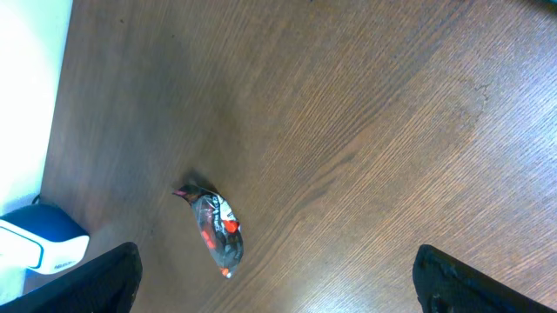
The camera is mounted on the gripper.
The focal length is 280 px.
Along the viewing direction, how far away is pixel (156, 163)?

40.4 cm

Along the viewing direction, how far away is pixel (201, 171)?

37.6 cm

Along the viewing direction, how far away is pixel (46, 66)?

41.6 cm

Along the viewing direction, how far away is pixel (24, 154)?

47.2 cm

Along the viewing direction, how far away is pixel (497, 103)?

23.8 cm

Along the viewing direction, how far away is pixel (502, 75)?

23.2 cm

